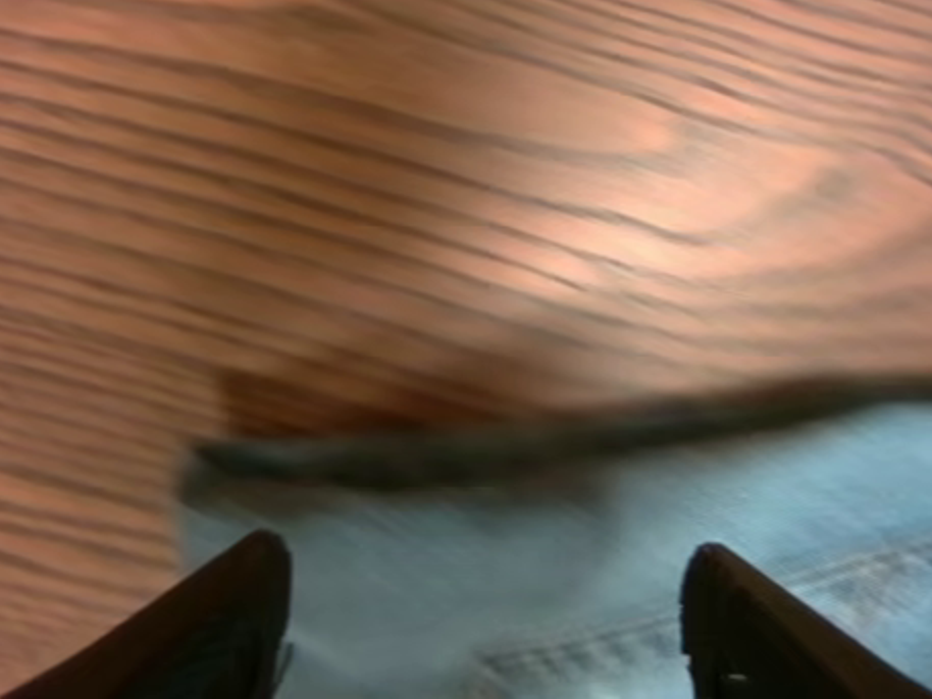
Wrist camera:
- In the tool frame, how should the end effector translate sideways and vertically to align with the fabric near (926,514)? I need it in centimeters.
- Right 10.9 cm and down 4.0 cm
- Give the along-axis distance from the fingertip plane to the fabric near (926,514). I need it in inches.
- 2.2 in
